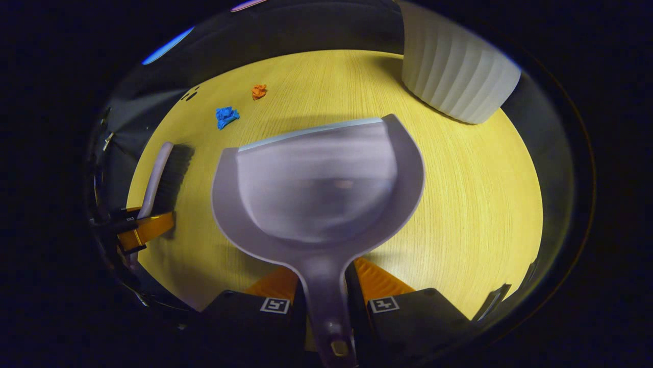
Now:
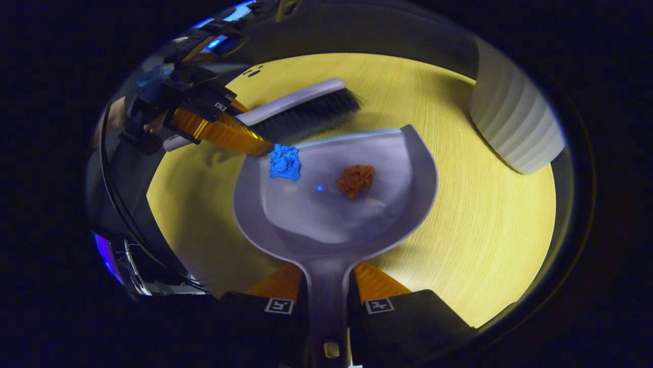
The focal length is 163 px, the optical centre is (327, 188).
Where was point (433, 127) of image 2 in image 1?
[371, 104]
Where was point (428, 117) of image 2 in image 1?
[364, 96]
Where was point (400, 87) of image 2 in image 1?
[332, 76]
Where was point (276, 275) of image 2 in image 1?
[268, 280]
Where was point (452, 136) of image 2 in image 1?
[392, 107]
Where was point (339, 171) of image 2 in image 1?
moved
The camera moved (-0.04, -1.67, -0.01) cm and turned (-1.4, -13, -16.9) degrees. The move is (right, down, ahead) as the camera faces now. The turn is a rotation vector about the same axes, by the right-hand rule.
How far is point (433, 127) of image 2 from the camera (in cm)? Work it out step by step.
In image 1: (371, 104)
Lens distortion: too large to triangulate
Depth by eye ≈ 17.0 cm
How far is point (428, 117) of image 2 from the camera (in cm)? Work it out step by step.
In image 1: (364, 96)
Lens distortion: too large to triangulate
Depth by eye ≈ 17.8 cm
